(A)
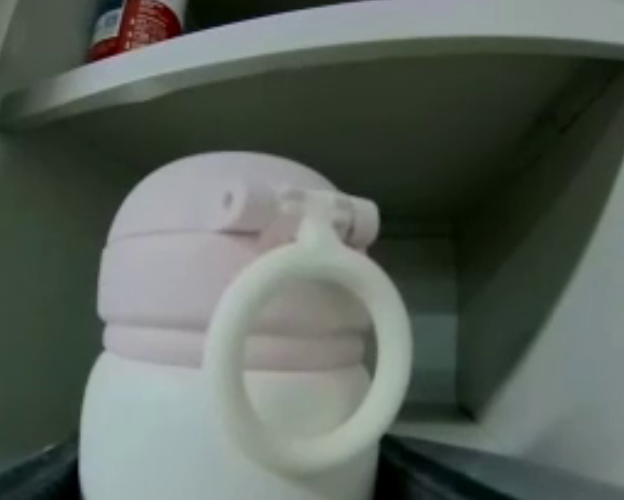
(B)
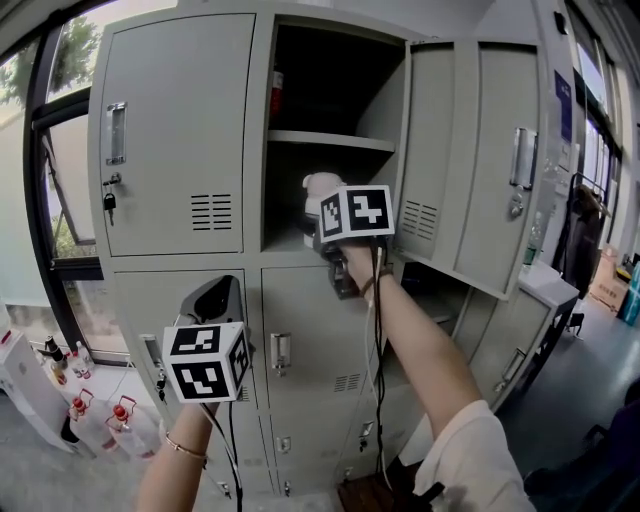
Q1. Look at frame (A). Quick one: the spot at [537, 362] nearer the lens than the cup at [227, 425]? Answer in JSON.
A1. {"result": false}

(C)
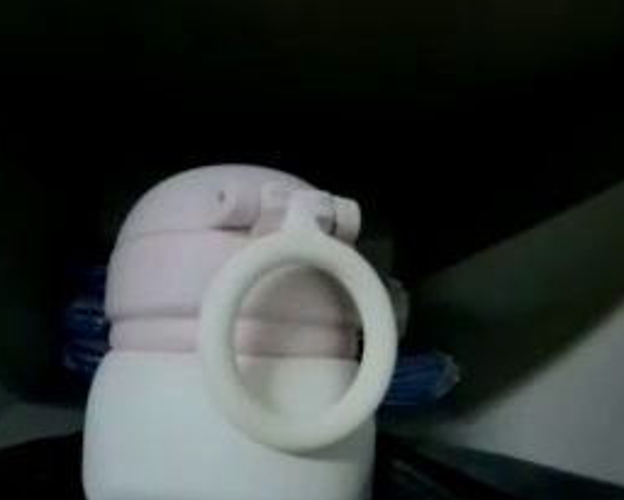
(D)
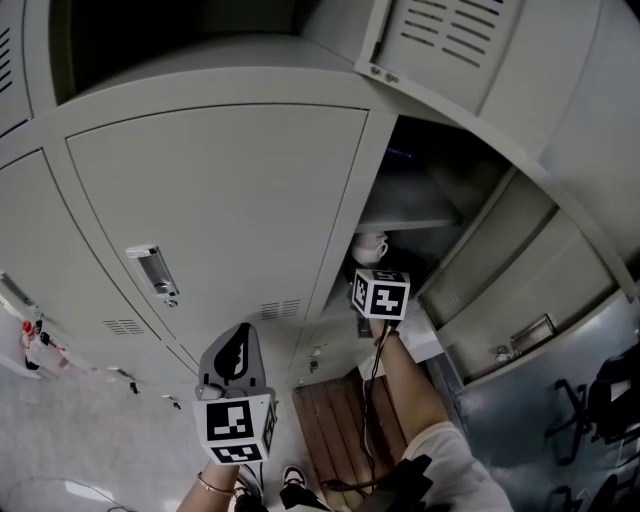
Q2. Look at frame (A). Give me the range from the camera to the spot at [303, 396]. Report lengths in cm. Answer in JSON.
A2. {"result_cm": 6}

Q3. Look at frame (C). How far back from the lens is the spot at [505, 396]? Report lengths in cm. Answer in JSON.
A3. {"result_cm": 22}

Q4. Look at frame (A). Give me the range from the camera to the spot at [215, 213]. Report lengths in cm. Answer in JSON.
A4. {"result_cm": 6}

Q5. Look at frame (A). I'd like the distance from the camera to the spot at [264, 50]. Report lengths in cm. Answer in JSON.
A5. {"result_cm": 12}

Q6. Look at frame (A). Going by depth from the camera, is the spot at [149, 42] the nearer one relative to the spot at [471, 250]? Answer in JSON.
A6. {"result": true}

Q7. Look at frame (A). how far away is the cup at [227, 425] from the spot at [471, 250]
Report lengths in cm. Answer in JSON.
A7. {"result_cm": 37}

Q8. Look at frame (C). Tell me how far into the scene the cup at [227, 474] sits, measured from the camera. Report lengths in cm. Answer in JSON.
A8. {"result_cm": 6}

